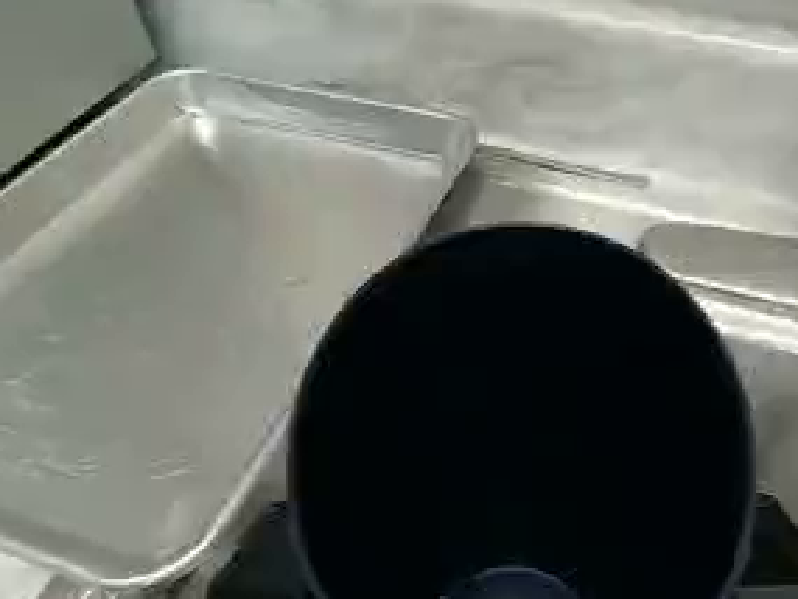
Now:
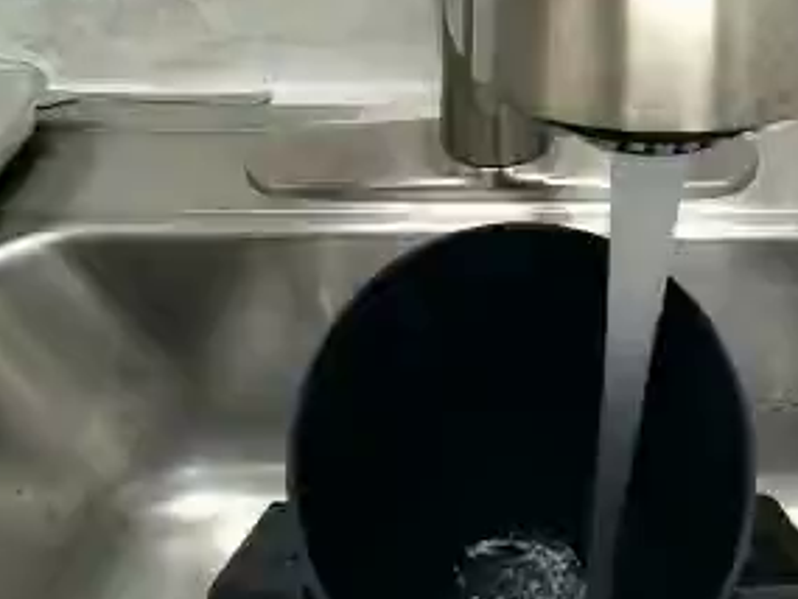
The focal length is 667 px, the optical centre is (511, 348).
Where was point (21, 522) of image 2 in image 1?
hidden
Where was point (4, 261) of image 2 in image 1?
hidden
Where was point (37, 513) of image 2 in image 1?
hidden
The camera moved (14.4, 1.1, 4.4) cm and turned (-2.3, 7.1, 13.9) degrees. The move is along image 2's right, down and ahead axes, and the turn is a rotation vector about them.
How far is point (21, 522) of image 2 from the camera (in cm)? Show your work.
Same point in image 1: hidden, so can't triangulate
Depth: about 35.8 cm
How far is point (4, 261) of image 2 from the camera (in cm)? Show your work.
Same point in image 1: hidden, so can't triangulate
Depth: about 31.8 cm
